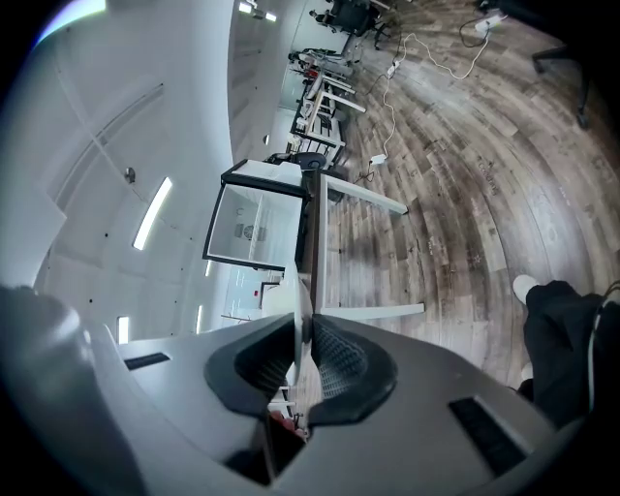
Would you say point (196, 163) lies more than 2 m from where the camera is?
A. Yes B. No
A.
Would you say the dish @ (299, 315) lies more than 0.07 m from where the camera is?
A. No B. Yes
B.
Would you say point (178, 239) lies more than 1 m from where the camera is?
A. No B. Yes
B.
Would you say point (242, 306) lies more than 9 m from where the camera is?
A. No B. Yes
A.
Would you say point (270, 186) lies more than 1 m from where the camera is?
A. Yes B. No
B.
